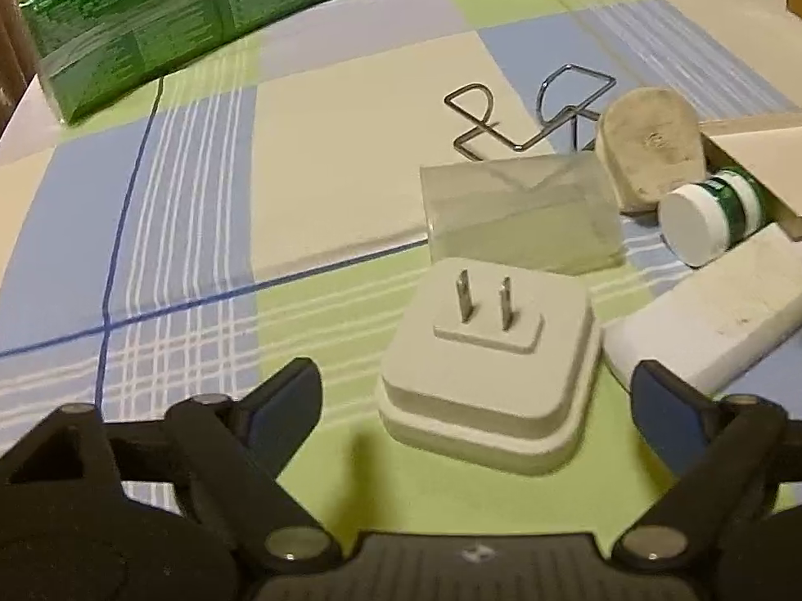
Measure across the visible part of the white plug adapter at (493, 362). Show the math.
True span ≈ 6.2 cm
Edge pixels: (394, 340), (592, 385)
Span in pixels = √((592 − 394)² + (385 − 340)²) = 203 px
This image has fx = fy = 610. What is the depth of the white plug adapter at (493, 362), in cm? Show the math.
Distance = focal length × true span ÷ span in pixels = 610 × 6.2 ÷ 203 = 18.6 cm
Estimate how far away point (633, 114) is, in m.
0.25
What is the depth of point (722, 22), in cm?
38.8
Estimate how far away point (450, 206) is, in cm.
22.5
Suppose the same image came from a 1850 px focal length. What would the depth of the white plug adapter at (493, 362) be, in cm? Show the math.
Distance = focal length × true span ÷ span in pixels = 1850 × 6.2 ÷ 203 = 56.5 cm
